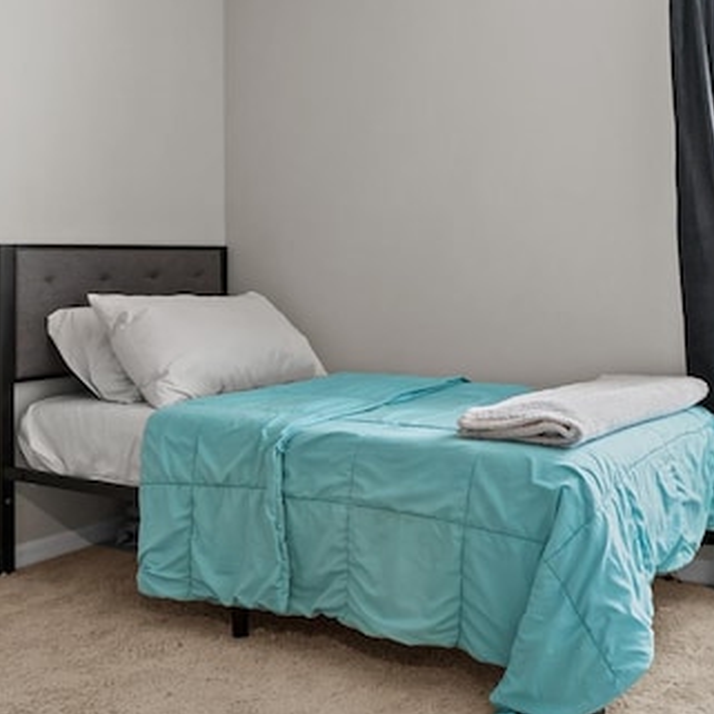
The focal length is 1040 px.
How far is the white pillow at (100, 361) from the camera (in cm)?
312.7
